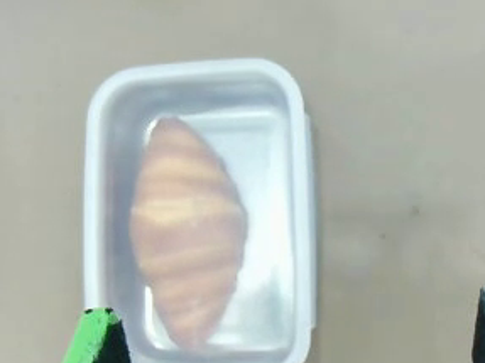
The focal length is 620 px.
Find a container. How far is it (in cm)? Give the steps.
Position in the image: (244, 107)
Edge pixels: (85, 225), (313, 225)
Size in the image = 313 − 85 = 228 px
Actual size ≈ 13.5 cm
Depth = focal length × actual size / size in the image = 620 × 13.5 / 228 = 36.7 cm
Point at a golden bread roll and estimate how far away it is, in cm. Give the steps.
Position in the image: (186, 216)
Edge pixels: (188, 127), (188, 348)
Size in the image = 348 − 127 = 221 px
Actual size ≈ 13.9 cm
Depth = focal length × actual size / size in the image = 620 × 13.9 / 221 = 39.0 cm
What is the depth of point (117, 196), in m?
0.38
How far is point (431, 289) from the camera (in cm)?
38.1
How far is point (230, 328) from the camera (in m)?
0.39
